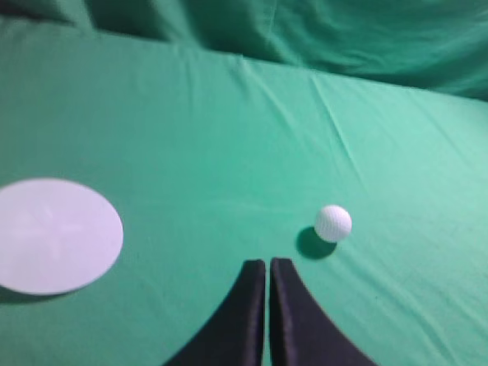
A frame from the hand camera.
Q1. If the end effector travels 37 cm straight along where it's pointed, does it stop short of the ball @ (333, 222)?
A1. No.

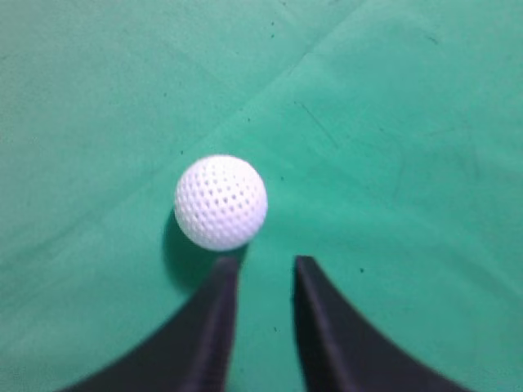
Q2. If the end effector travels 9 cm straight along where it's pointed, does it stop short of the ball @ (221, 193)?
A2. No.

